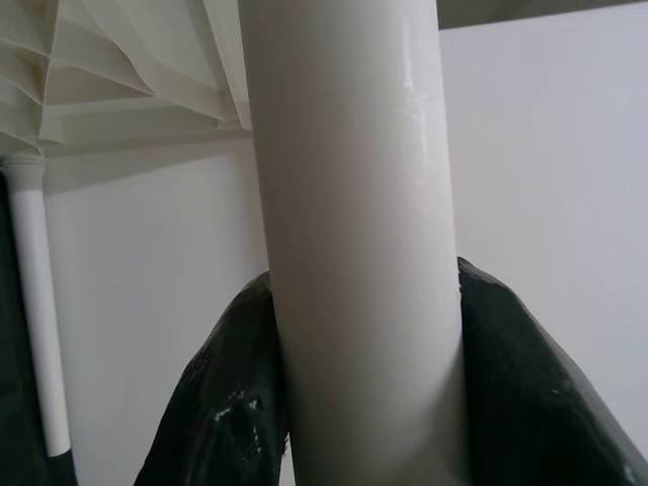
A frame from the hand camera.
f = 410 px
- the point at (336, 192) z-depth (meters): 0.062
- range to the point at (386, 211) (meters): 0.062
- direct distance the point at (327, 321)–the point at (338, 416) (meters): 0.016
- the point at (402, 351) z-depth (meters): 0.063
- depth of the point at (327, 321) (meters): 0.064
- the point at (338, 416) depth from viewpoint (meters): 0.065
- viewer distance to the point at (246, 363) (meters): 0.061
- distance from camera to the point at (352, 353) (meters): 0.063
